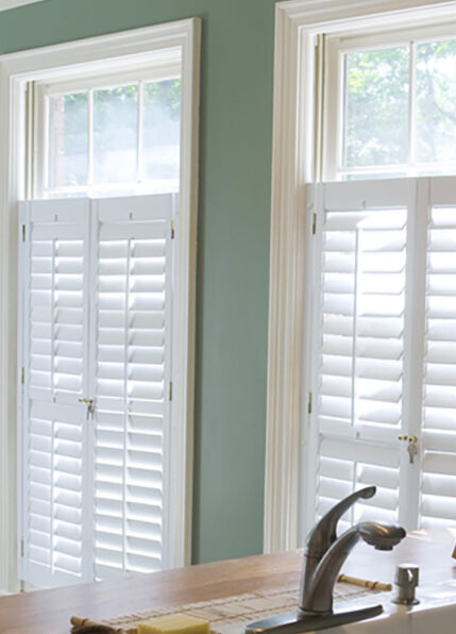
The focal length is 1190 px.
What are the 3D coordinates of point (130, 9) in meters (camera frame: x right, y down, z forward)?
(-0.34, -1.07, 4.22)

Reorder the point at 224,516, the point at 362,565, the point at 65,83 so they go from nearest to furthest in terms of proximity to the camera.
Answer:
the point at 362,565
the point at 224,516
the point at 65,83

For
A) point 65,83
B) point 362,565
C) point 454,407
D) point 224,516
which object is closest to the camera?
point 362,565

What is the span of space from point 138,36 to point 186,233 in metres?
0.72

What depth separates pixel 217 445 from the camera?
3.93m

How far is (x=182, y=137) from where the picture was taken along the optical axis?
4.01 metres

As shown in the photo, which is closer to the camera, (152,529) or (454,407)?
(454,407)

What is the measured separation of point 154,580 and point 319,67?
2.04 m

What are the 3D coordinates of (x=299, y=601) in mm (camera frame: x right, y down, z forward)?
(115, 460, 1900)

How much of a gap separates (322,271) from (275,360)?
1.07 ft

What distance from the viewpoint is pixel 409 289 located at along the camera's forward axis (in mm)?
3405

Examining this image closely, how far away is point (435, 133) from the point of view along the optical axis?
11.4 ft

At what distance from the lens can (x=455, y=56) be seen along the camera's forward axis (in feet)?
11.3

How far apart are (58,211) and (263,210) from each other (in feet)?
3.25

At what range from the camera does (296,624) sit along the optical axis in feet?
5.81

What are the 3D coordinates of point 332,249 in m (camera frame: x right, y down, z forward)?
(0.32, -0.20, 3.60)

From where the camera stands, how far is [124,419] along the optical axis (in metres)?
4.19

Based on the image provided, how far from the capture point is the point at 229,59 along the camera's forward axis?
390 centimetres

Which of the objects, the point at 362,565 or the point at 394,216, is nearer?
the point at 362,565

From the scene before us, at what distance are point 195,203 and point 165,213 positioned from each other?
146 millimetres

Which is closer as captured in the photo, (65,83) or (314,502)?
(314,502)

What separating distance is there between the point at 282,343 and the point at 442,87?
0.91 m

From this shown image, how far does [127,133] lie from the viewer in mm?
4357
